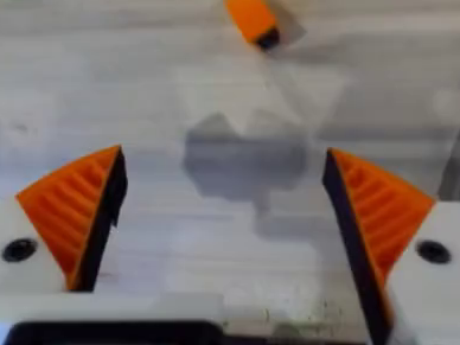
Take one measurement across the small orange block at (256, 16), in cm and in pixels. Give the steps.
Physical size ≈ 2.0 cm
Endpoints: (239, 29), (270, 8)
Size in the image = √((270 − 239)² + (29 − 8)²) = 37 px
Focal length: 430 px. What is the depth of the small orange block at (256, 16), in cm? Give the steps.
Depth = focal length × physical size / size in the image = 430 × 2.0 / 37 = 23.2 cm
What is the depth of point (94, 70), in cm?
34.3
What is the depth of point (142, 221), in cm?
35.3
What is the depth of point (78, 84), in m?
0.347
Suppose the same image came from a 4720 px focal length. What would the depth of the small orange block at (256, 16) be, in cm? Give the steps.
Depth = focal length × physical size / size in the image = 4720 × 2.0 / 37 = 255.1 cm
